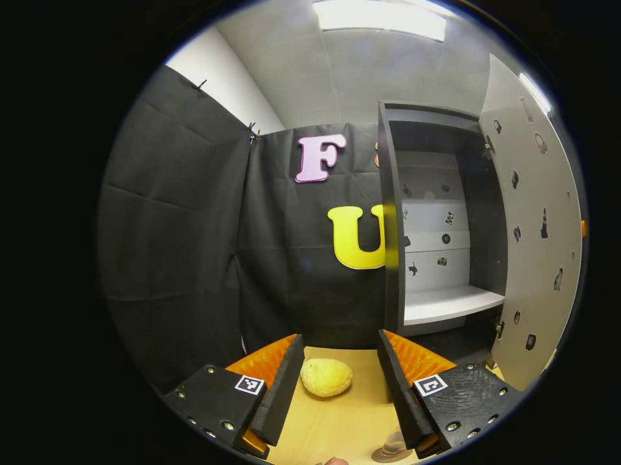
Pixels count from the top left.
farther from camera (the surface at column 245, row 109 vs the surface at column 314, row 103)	surface at column 314, row 103
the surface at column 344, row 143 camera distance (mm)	1089
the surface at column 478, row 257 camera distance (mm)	572
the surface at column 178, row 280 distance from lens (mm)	763
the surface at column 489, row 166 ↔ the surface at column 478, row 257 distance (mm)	383
